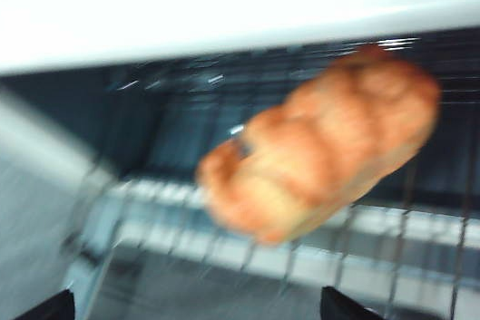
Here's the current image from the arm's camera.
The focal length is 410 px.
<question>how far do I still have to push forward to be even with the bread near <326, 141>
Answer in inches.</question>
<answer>2.3 inches.</answer>
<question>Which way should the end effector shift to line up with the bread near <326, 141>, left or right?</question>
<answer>Right.</answer>
